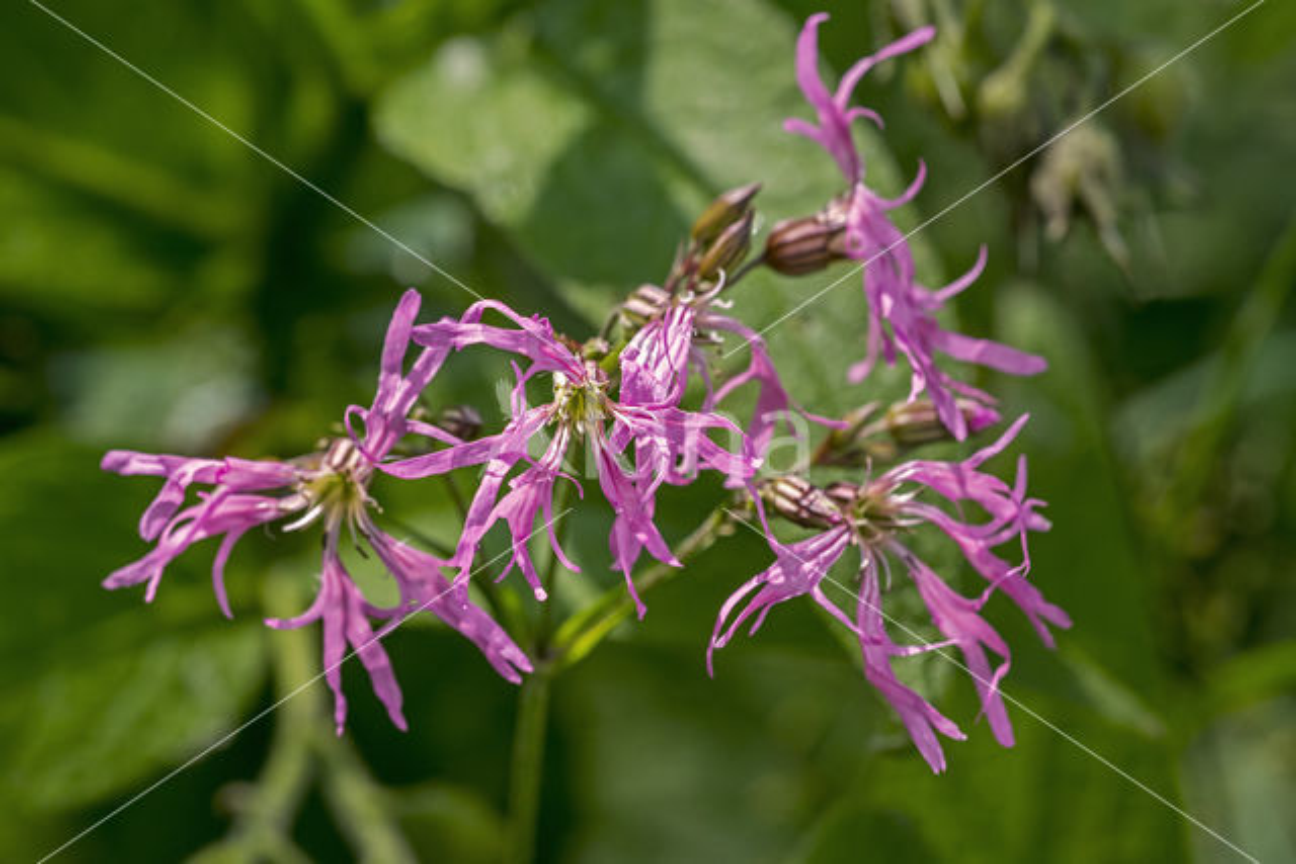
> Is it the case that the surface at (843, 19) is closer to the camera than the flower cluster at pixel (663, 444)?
nope
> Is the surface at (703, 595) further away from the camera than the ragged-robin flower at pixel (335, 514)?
yep
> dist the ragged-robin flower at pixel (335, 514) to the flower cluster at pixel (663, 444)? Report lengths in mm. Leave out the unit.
33
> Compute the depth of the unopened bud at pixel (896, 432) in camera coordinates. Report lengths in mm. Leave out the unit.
178
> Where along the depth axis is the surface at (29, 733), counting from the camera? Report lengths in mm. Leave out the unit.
219
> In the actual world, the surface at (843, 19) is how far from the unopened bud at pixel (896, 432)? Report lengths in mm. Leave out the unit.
72
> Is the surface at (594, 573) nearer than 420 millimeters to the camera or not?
yep
